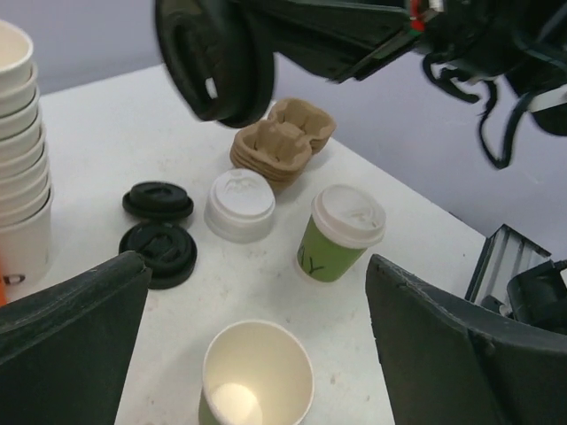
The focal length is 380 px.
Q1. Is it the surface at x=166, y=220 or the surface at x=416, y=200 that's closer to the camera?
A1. the surface at x=166, y=220

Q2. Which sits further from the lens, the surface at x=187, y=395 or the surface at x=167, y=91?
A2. the surface at x=167, y=91

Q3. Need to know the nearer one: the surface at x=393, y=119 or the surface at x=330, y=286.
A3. the surface at x=330, y=286

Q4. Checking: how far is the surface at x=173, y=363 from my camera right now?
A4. ~38 cm

